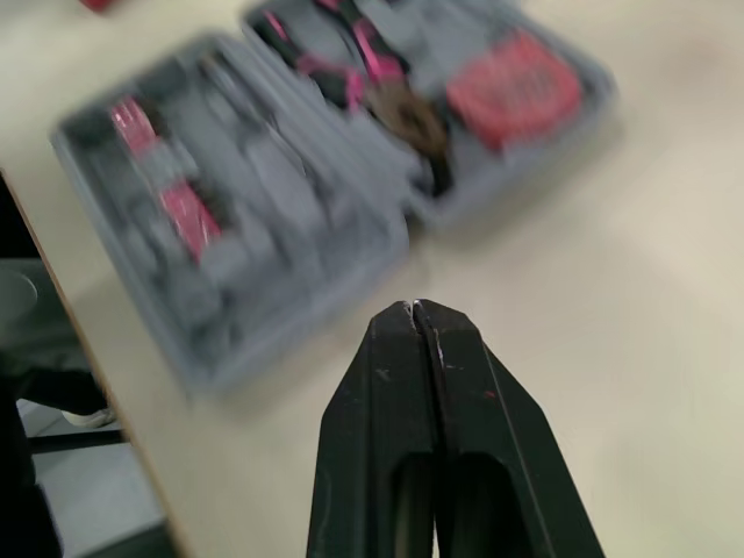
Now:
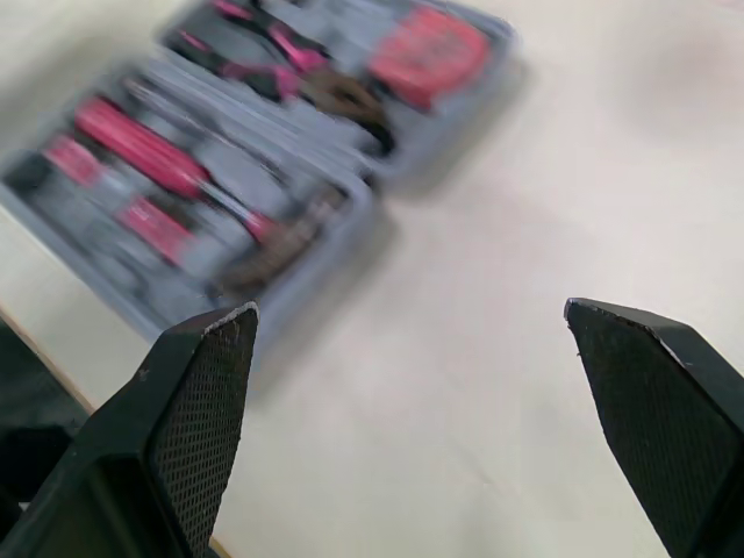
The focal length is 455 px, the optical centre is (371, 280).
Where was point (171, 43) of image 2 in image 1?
[254, 21]
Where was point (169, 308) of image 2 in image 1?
[182, 305]
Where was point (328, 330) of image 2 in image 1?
[328, 368]
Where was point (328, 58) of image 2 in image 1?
[407, 71]
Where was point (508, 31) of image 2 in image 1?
[609, 84]
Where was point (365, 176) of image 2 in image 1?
[407, 213]
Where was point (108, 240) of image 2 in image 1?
[144, 215]
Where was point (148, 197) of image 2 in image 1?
[190, 181]
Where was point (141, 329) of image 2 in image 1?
[148, 321]
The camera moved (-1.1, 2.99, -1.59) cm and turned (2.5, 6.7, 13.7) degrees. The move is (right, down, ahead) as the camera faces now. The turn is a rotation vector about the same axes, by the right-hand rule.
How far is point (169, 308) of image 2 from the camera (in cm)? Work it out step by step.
Match in image 1: (182, 305)
Lens distortion: small
Without the rotation = (182, 305) rotated by (-2.5, -6.7, -13.7) degrees = (130, 380)
Disparity in y = 380 - 308 = 72 px
Pixels from centre = 380 - 280 = 100 px
Depth = (focal length · move down - pixels from centre · move ahead) / disparity = (455 · 2.99 - 100 · (-1.59)) / 72 = (1360.45 - (-159)) / 72 = 1519.45 / 72 = 21.1 cm
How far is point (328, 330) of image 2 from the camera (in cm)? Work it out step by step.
Match in image 1: (328, 368)
Lens distortion: small
Without the rotation = (328, 368) rotated by (-2.5, -6.7, -13.7) degrees = (299, 404)
Disparity in y = 404 - 330 = 74 px
Pixels from centre = 404 - 280 = 124 px
Depth = (focal length · move down - pixels from centre · move ahead) / disparity = (455 · 2.99 - 124 · (-1.59)) / 74 = (1360.45 - (-197.16)) / 74 = 1557.61 / 74 = 21.0 cm
